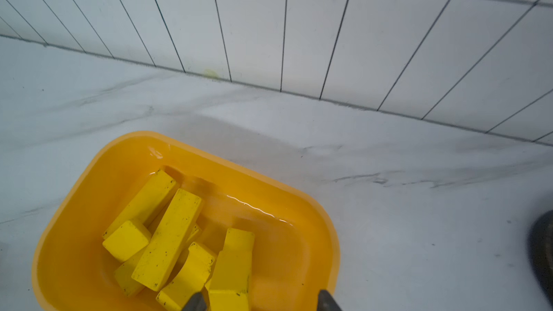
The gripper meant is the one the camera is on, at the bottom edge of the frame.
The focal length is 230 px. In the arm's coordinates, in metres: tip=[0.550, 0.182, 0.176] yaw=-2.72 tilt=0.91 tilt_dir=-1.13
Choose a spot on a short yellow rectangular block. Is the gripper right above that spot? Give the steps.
Short yellow rectangular block: pixel (156, 263)
Going straight down, the gripper lands at: (262, 297)
Offset right in the image ≈ -0.102 m
Offset up in the image ≈ 0.027 m
Image right, in the arm's axes = (cos(yaw), sin(yaw)) = (cos(-2.72), sin(-2.72)) = (-0.912, -0.409)
Image up, in the arm's axes = (-sin(yaw), cos(yaw)) = (0.409, -0.912)
Move = offset right × image right + offset up × image up = -0.102 × (-0.912, -0.409) + 0.027 × (0.409, -0.912) = (0.104, 0.017) m
Target = tip + move = (0.550, 0.182) + (0.104, 0.017) = (0.654, 0.199) m
Distance to move = √(0.104² + 0.017²) = 0.105 m
Lined up (within 0.02 m)? 0.105 ≥ 0.02, so no
